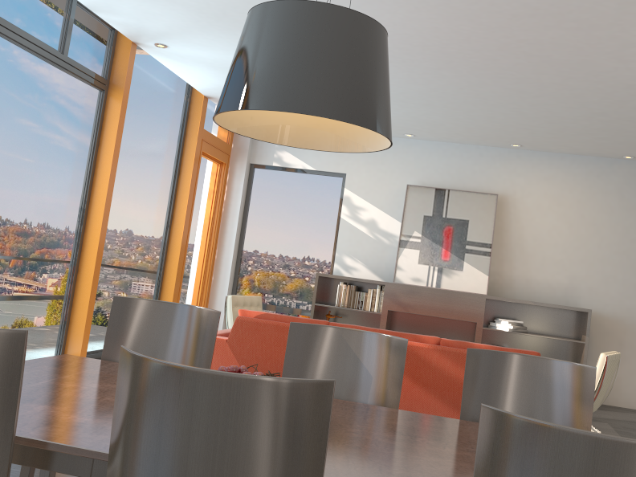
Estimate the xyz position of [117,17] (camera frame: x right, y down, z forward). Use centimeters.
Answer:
(-175, -194, 622)

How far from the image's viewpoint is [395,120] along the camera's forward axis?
869 centimetres

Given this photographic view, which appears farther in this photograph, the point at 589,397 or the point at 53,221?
the point at 53,221

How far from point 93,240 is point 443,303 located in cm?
424

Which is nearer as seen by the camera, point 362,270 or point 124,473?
point 124,473

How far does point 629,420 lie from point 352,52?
285 inches

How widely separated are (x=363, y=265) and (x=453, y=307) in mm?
1493

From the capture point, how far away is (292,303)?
9.94 metres

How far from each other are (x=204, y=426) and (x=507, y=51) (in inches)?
197

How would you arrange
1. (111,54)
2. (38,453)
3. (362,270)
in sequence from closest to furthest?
1. (38,453)
2. (111,54)
3. (362,270)

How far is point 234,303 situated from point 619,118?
4.37m

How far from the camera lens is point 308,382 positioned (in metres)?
1.42

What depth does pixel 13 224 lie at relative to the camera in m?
5.83

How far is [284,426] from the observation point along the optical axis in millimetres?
1401

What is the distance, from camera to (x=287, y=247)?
32.9 feet

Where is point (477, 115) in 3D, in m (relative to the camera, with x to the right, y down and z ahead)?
(1.79, -1.38, 7.88)

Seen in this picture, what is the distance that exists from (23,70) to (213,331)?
377cm

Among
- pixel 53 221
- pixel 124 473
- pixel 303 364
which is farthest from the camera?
pixel 53 221

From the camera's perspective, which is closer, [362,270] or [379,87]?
[379,87]

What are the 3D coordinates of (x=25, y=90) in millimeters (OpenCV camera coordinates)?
(-2344, -1189, 5743)

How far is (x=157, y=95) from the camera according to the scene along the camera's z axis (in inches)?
315

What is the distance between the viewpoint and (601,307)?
9.05 metres

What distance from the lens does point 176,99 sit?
8495 mm
